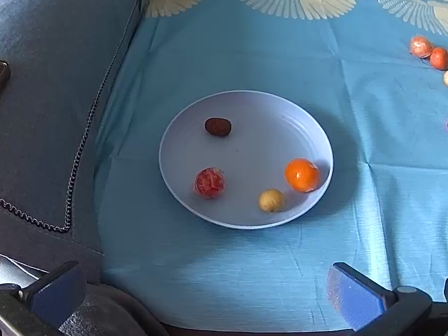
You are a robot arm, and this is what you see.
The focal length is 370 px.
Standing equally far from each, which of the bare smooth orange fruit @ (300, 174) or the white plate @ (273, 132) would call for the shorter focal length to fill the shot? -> The white plate.
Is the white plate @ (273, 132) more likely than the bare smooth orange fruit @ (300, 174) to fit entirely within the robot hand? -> No.
